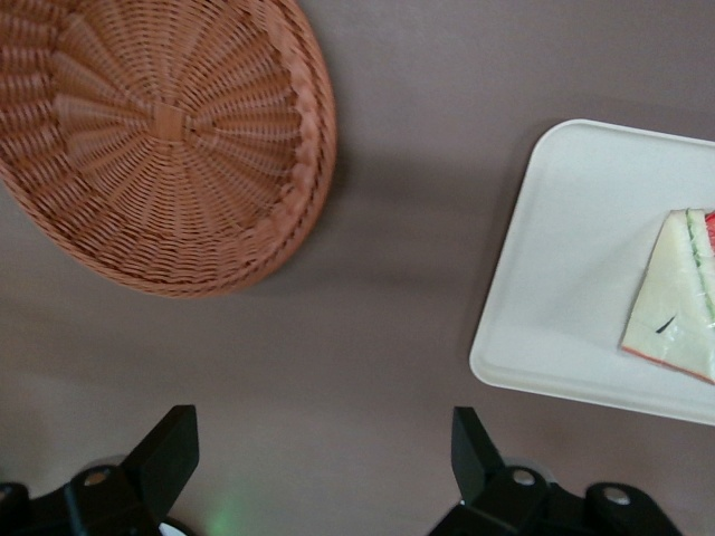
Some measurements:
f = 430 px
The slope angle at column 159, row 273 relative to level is 60 degrees.
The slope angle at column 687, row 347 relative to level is 83 degrees.
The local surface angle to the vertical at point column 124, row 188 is 89 degrees.
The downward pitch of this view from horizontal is 67 degrees.
